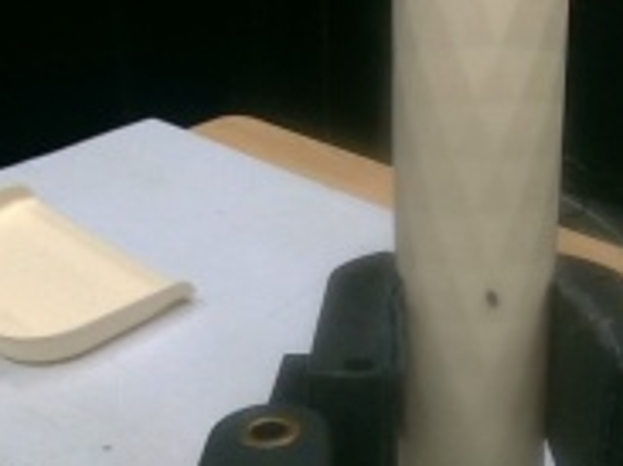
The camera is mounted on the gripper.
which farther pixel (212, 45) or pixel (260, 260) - pixel (212, 45)
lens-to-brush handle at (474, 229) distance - 9 centimeters
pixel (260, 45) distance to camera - 151 centimeters
